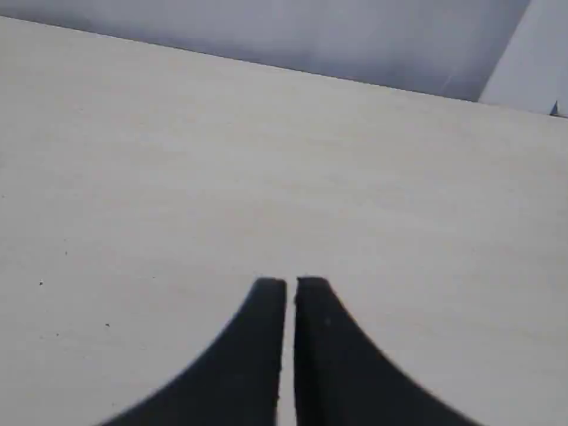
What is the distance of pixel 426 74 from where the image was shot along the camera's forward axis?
0.72 meters

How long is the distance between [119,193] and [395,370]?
14.64 inches

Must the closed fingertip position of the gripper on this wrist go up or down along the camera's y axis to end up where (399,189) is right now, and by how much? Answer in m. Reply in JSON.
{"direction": "up", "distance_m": 0.046}

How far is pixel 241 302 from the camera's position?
0.35 meters

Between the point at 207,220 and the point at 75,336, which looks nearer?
the point at 75,336

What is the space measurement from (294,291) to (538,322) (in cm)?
34.3

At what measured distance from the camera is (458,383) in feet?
1.08

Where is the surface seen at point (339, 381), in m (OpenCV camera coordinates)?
(0.008, 0.023, 0.075)

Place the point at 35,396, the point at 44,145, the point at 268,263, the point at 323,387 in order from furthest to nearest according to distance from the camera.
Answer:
the point at 44,145 → the point at 268,263 → the point at 35,396 → the point at 323,387

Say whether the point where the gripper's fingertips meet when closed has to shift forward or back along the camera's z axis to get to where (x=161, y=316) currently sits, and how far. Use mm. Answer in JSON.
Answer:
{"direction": "forward", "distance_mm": 206}

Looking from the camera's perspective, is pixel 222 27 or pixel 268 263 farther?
pixel 222 27

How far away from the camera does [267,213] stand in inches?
17.05

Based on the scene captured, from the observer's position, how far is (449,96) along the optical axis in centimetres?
74.3

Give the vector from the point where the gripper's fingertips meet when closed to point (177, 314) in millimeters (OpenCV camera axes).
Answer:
(-68, 40, 210)

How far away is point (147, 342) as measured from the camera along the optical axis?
31.1cm

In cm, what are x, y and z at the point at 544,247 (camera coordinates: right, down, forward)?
(22.9, 3.0, 47.0)

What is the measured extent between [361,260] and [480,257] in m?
0.11

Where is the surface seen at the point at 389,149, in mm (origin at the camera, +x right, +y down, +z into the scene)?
(113, -67, 563)

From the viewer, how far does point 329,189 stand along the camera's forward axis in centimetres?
48.0

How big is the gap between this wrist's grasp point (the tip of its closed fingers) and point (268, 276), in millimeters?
254

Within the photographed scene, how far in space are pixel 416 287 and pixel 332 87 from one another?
0.35m

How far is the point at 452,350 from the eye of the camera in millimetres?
352

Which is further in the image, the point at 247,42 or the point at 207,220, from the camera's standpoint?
the point at 247,42

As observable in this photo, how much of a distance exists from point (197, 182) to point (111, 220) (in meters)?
0.09

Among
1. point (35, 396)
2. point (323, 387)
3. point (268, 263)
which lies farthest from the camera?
point (268, 263)

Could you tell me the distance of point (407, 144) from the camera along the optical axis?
0.58 meters

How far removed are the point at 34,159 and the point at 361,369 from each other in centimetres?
41.9
